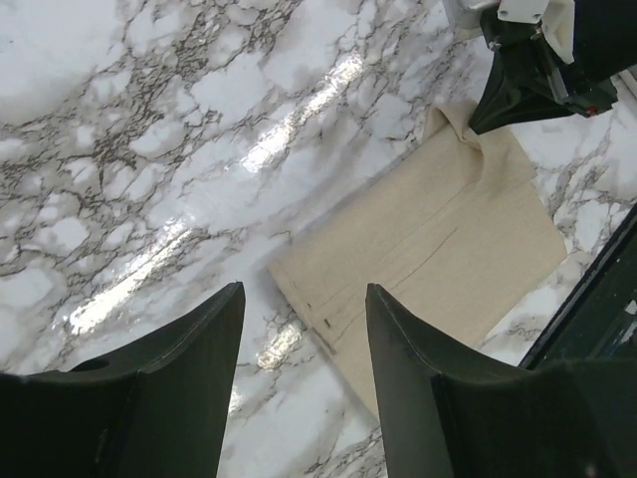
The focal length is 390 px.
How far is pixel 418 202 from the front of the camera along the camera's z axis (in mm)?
335

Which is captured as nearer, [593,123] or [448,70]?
[448,70]

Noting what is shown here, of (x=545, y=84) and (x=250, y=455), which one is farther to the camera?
(x=250, y=455)

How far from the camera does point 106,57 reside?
27.3 cm

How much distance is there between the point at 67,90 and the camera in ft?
0.87

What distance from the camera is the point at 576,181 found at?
1.303ft

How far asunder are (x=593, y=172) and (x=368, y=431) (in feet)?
1.14

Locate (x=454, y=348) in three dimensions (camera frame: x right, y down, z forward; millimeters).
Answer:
(29, 23, 86)

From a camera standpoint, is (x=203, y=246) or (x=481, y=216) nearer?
(x=203, y=246)

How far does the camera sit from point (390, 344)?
9.7cm

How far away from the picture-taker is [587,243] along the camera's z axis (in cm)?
40.1

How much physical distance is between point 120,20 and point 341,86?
0.17 metres

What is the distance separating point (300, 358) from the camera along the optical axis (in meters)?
0.31

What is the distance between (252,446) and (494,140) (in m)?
0.33

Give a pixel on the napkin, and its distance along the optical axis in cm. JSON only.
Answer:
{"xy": [448, 249], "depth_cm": 34.8}

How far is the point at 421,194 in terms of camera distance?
33.5cm

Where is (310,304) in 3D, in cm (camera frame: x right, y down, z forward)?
(-0.9, 4.8, 30.8)

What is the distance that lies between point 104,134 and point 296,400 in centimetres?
24.5
